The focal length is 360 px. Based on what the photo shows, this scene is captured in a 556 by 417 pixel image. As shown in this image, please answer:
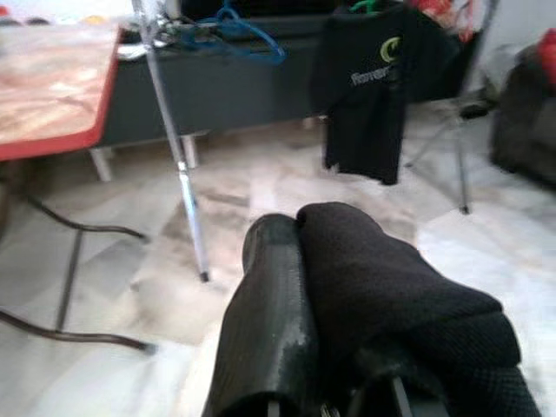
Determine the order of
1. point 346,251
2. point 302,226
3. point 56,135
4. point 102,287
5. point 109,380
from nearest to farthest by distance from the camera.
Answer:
1. point 346,251
2. point 302,226
3. point 56,135
4. point 109,380
5. point 102,287

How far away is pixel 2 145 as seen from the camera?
36.9 cm

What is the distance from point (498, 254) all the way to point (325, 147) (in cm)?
74.5

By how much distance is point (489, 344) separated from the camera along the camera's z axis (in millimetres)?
72

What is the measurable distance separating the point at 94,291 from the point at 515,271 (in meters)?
1.39

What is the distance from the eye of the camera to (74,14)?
4.817 ft

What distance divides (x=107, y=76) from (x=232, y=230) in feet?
2.78

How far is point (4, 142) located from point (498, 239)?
57.80 inches

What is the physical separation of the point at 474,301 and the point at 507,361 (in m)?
0.01

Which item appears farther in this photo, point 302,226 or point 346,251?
point 302,226

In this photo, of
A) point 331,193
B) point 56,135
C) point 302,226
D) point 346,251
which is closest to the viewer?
point 346,251

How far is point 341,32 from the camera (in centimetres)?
110.1

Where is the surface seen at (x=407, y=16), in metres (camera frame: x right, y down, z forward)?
(0.368, -0.557, 1.010)

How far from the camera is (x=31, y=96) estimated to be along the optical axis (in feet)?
1.55

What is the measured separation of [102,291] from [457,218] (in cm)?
133.0

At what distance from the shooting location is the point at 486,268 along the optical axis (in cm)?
119.5

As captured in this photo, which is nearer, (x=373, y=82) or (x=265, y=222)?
(x=265, y=222)

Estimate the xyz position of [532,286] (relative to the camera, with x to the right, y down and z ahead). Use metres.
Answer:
(0.816, 0.249, 1.136)

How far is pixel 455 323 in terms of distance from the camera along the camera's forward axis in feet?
0.24

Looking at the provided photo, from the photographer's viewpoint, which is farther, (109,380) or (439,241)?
(439,241)

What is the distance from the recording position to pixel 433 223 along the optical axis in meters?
1.38

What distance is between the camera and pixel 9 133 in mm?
385

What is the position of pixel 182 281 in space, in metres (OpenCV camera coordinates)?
(-0.318, 0.236, 1.150)
